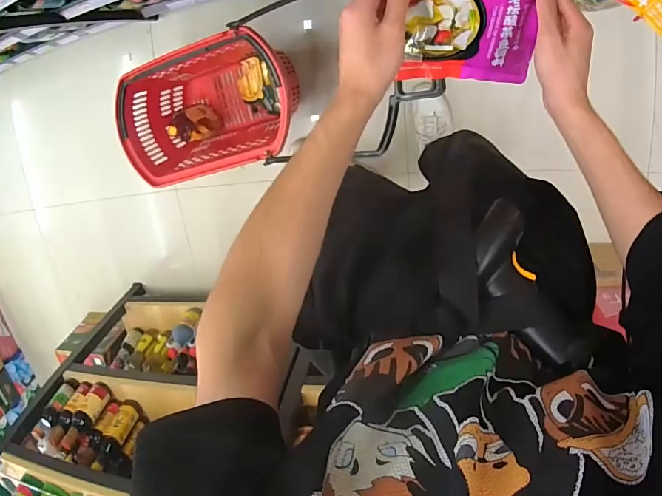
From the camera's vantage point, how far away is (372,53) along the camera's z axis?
0.381 meters

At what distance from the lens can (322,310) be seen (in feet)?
1.669

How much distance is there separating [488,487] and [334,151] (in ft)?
0.935

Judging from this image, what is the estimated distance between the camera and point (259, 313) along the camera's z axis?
1.140 ft

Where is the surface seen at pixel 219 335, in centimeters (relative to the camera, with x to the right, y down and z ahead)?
(-8.6, 6.5, 33.6)

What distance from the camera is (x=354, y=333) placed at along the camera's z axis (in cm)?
45.1

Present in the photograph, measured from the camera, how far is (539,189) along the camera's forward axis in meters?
0.502

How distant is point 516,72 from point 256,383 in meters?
0.437

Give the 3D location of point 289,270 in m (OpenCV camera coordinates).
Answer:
(-0.033, 0.018, 0.365)

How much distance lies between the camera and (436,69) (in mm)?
494

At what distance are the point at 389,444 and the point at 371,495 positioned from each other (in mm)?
46

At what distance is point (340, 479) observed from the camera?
241 mm

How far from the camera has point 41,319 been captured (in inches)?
70.12

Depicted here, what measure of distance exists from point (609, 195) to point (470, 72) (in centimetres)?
22.0

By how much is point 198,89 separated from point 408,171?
662 mm

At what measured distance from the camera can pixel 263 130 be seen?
1.161 meters

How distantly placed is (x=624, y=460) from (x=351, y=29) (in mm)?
401

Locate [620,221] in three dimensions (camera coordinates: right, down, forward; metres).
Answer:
(0.268, -0.027, 0.362)
